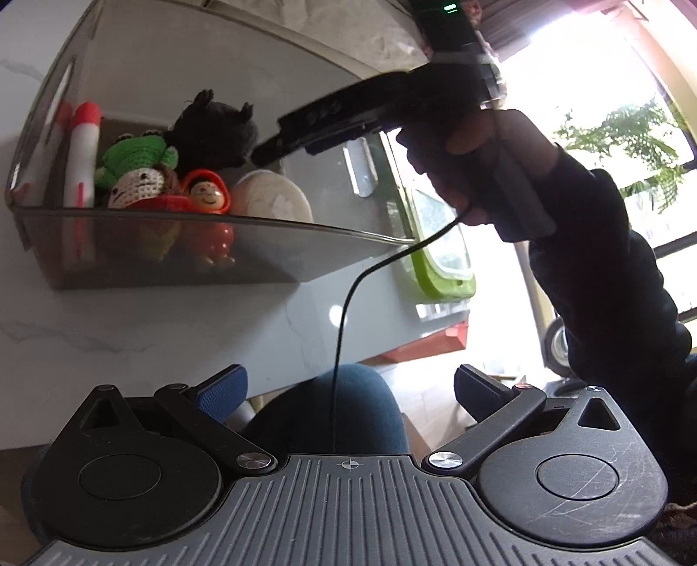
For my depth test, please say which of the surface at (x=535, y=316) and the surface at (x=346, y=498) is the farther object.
surface at (x=535, y=316)
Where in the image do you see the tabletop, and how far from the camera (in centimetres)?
(x=131, y=331), 21.4cm
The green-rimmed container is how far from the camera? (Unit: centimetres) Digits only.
56.2
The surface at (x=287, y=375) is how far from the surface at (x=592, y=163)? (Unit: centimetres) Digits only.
287.7
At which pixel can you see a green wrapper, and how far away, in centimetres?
no green wrapper in this image
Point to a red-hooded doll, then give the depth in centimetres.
(x=205, y=196), 23.6cm
